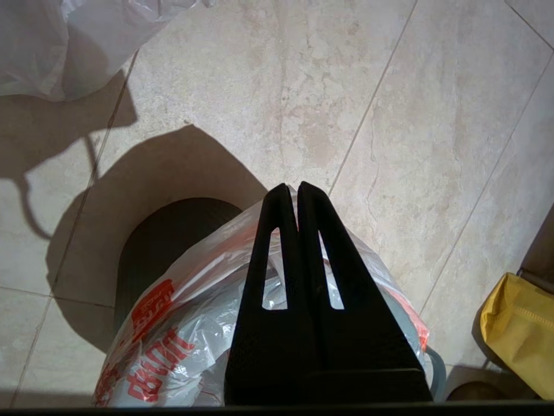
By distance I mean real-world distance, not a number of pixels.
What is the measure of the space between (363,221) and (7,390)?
1.740 ft

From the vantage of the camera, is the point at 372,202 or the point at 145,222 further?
the point at 372,202

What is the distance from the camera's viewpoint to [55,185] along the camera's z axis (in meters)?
0.402

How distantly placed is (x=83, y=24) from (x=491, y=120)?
0.608 m

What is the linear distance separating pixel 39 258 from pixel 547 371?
82.5cm

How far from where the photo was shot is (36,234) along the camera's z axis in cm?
40.8

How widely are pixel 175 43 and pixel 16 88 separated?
174 mm

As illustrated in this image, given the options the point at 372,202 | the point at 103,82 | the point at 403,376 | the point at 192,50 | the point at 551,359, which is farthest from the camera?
the point at 551,359

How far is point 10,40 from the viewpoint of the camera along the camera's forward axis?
29.1 centimetres

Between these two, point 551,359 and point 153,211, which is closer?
point 153,211

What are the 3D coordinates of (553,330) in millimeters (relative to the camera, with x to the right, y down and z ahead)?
(488, 217, 679)

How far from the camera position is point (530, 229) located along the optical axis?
757 mm

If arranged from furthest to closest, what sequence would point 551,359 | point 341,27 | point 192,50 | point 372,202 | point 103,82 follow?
point 551,359 > point 372,202 > point 341,27 > point 192,50 > point 103,82

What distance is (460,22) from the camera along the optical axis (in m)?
0.551

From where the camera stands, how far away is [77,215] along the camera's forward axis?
0.420 meters

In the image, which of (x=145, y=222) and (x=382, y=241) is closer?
(x=145, y=222)

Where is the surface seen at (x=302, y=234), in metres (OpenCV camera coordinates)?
(0.007, 0.007, 0.105)

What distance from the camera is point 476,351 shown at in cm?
80.1

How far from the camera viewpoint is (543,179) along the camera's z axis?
2.396 feet

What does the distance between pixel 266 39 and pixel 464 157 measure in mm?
387

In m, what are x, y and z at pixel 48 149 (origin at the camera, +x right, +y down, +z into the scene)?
(-0.245, -0.062, 0.390)

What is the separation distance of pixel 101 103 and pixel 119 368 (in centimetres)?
31.2

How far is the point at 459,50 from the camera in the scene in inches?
22.27
